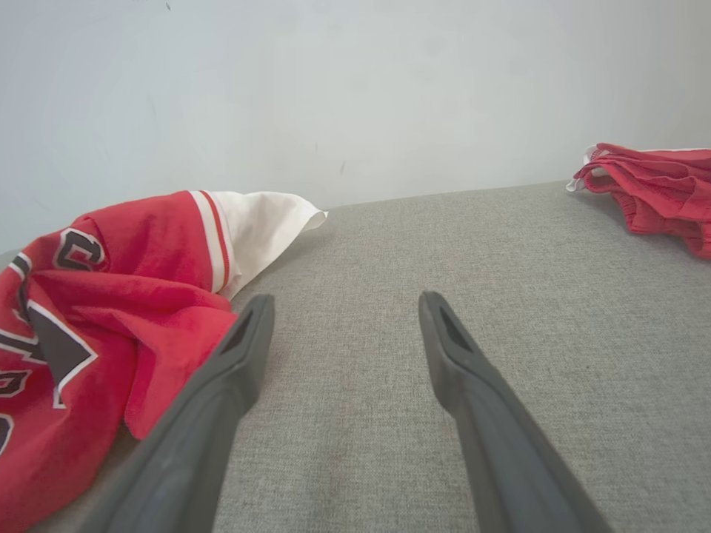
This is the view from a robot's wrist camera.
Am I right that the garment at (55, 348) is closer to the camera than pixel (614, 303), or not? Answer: yes
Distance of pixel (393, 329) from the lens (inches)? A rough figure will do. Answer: approximately 9 in
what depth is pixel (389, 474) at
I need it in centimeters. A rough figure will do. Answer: approximately 15 cm
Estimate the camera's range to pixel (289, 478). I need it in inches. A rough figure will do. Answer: approximately 6 in
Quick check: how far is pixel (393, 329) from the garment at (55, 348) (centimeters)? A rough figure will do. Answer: approximately 17 cm
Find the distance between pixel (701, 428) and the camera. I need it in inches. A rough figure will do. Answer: approximately 6 in
